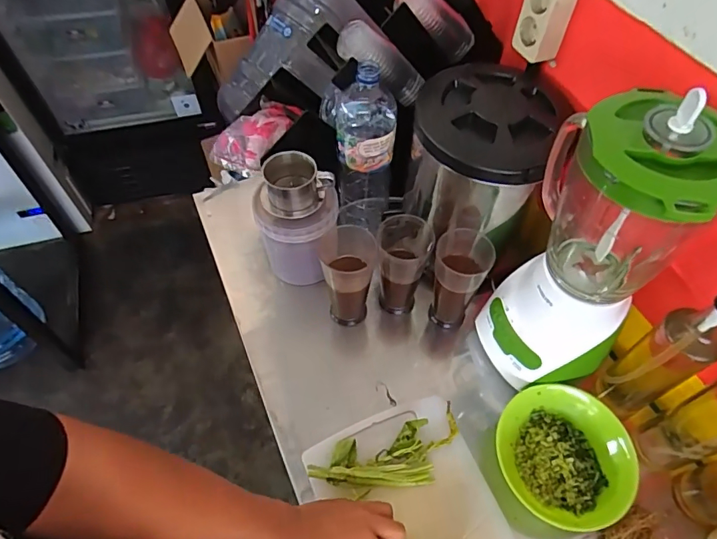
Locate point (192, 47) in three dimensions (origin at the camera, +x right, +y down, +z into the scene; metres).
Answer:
(-0.422, -0.569, 1.216)

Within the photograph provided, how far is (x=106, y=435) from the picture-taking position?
1.294 feet

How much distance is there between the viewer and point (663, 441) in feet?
1.920

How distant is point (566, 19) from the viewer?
578 mm

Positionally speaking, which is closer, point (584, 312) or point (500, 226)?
point (584, 312)

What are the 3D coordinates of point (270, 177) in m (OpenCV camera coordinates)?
(-0.121, -0.129, 0.655)

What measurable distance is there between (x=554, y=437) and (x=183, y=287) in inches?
53.71

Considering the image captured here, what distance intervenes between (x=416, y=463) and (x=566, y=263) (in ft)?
1.050

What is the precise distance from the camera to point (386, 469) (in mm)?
596

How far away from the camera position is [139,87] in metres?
1.644

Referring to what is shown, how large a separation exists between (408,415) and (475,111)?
0.423 m

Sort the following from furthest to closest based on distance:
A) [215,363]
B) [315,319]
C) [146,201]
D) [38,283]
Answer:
1. [146,201]
2. [38,283]
3. [215,363]
4. [315,319]

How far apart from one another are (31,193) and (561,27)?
1.637 meters

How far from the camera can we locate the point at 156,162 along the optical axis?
1737mm

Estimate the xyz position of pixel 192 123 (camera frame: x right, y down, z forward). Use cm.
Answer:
(-59.1, -52.2, 169.9)

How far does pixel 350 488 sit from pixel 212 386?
3.202 feet

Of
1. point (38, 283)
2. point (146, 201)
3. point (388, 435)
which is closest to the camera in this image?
point (388, 435)

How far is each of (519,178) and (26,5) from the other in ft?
4.916

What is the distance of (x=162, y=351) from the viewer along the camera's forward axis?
1.546 meters

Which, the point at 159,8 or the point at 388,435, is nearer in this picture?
the point at 388,435

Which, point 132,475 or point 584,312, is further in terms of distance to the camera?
point 584,312

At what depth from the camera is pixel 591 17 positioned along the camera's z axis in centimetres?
58.1

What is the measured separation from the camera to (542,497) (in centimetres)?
56.2
